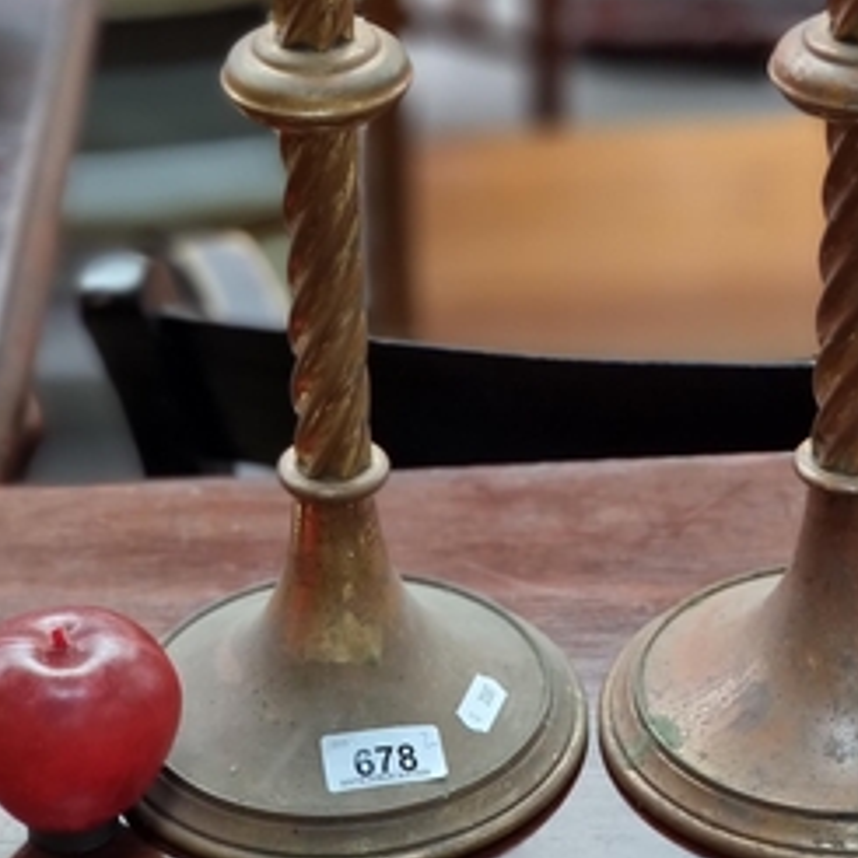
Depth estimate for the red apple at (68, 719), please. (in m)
1.28 metres

